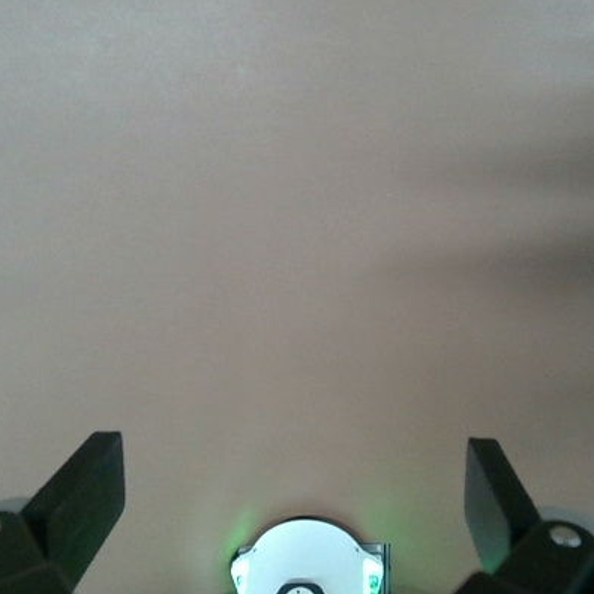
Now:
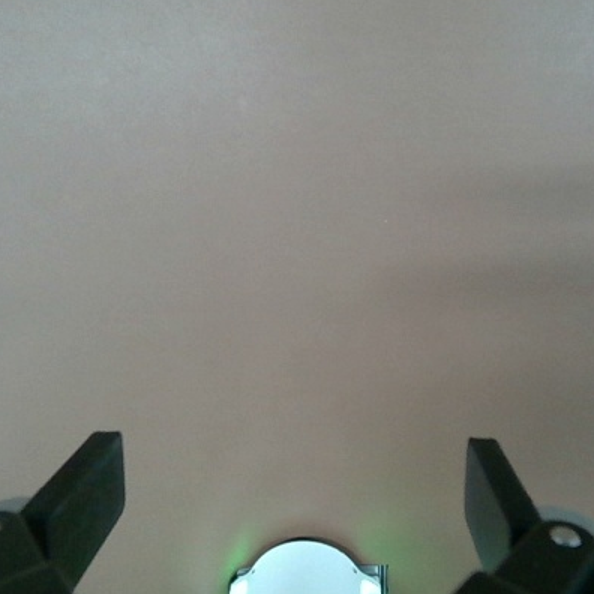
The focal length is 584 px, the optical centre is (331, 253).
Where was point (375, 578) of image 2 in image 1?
[378, 556]
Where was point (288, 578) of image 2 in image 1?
[290, 557]
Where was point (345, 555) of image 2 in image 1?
[347, 534]
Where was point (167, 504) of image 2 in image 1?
[167, 483]
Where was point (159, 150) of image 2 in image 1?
[154, 121]
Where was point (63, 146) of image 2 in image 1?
[55, 117]
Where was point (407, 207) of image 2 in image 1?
[411, 180]
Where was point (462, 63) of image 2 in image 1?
[470, 29]
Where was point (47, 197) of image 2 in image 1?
[39, 170]
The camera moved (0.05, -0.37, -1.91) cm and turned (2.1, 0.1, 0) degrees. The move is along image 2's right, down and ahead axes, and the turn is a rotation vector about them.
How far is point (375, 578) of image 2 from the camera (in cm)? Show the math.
In image 1: (378, 556)
Lens distortion: small
Corrected for the turn = (378, 556) rotated by (-2.1, -0.1, 0) degrees = (378, 584)
Parallax in y = 584 − 578 = 6 px, too small to triangulate
Depth by eye ≈ 71.9 cm
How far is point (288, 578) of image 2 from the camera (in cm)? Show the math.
In image 1: (290, 557)
Lens distortion: small
Corrected for the turn = (290, 557) rotated by (-2.1, -0.1, 0) degrees = (288, 585)
Parallax in y = 585 − 578 = 7 px, too small to triangulate
Depth by eye ≈ 69.4 cm
